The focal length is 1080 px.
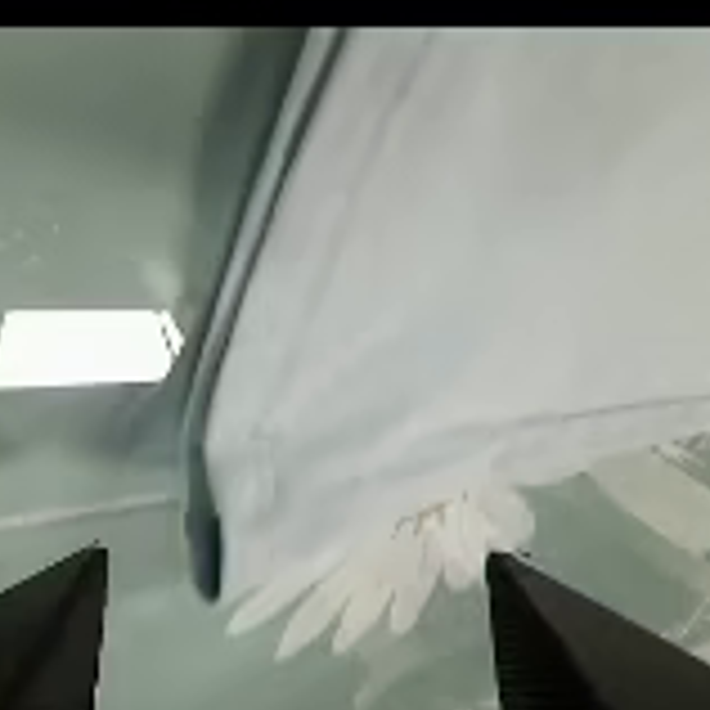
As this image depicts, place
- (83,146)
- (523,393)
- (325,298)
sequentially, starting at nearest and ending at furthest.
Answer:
1. (83,146)
2. (325,298)
3. (523,393)

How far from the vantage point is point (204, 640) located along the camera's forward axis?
228mm

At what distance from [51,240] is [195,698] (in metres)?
0.131

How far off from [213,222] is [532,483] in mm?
141

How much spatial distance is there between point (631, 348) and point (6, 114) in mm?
177

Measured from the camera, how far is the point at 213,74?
15.0cm

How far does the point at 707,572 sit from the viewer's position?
1.337 ft

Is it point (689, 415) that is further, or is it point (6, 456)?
point (689, 415)

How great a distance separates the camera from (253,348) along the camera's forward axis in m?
0.187

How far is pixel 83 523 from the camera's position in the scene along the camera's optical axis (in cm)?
18.5

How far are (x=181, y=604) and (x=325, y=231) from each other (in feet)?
0.277

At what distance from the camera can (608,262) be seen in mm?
240

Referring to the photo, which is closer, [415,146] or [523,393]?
[415,146]

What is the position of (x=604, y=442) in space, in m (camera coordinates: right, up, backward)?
(0.066, -0.023, -0.290)

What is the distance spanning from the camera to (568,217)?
0.729 ft

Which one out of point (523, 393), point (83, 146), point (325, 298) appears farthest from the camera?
point (523, 393)

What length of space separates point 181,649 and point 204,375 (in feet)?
0.243

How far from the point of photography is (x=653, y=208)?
23.9 cm

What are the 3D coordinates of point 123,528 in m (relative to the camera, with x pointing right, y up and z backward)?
(-0.042, -0.031, -0.192)

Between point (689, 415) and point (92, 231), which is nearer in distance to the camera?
point (92, 231)

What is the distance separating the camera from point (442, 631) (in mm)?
297

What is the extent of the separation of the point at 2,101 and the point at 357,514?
0.129 m

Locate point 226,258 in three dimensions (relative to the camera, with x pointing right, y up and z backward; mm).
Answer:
(-20, 15, -173)
